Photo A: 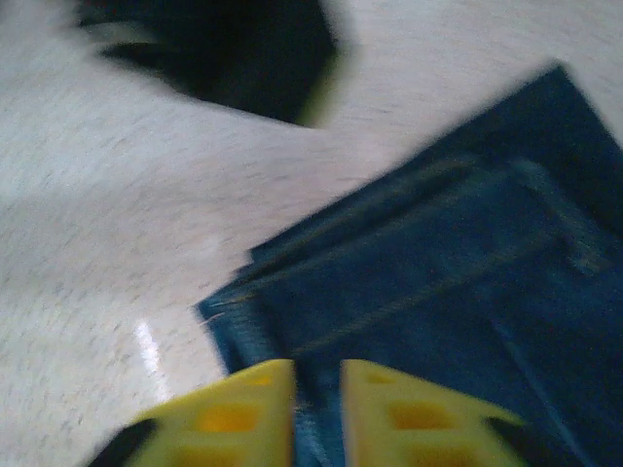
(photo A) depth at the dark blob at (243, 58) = 12 centimeters
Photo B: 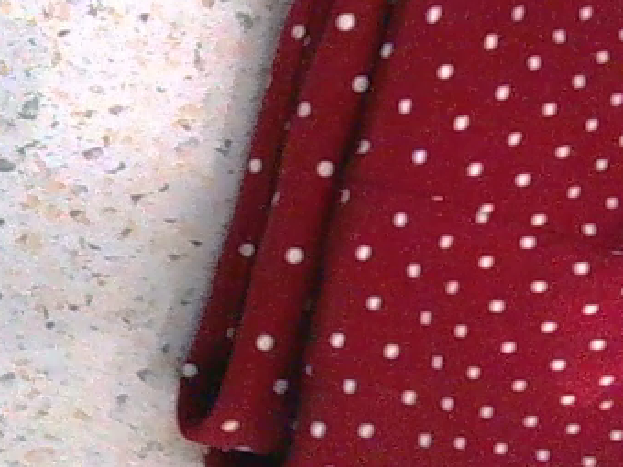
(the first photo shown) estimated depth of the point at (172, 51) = 11 centimeters
